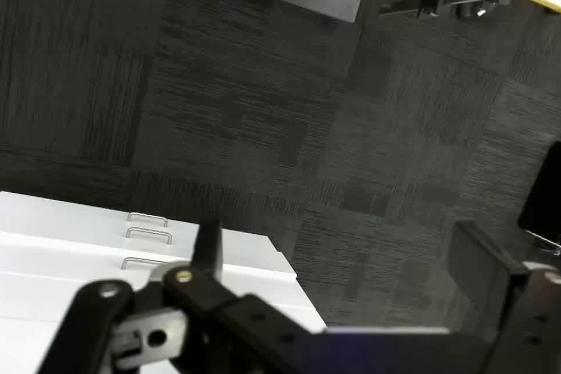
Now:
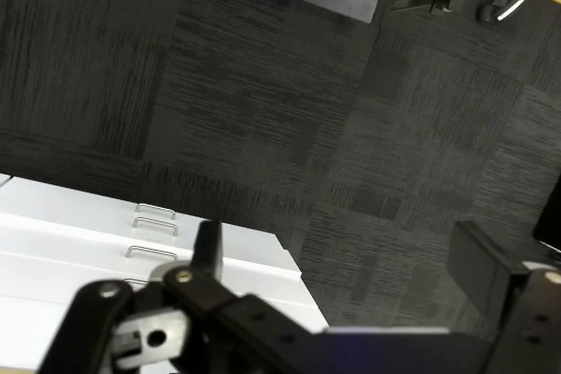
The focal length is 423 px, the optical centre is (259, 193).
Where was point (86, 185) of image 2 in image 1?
[75, 196]
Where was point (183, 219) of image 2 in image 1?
[175, 226]
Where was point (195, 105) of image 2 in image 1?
[182, 111]
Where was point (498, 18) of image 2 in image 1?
[478, 14]
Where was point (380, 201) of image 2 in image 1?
[370, 198]
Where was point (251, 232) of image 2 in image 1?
[244, 235]
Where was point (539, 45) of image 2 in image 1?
[518, 38]
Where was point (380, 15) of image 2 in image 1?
[363, 14]
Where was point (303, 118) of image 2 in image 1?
[290, 119]
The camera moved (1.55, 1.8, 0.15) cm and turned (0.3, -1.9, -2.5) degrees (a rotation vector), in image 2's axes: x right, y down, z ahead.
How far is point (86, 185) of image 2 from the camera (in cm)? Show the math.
Match in image 1: (75, 196)
Lens distortion: small
Without the rotation = (75, 196) rotated by (-0.3, 1.9, 2.5) degrees = (91, 191)
Shift in y = 191 − 185 = 6 px, too small to triangulate
Depth by eye ≈ 138.2 cm
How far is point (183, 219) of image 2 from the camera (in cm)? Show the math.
Match in image 1: (175, 226)
Lens distortion: small
Without the rotation = (175, 226) rotated by (-0.3, 1.9, 2.5) degrees = (188, 225)
Shift in y = 225 − 219 = 6 px, too small to triangulate
Depth by eye ≈ 126.7 cm
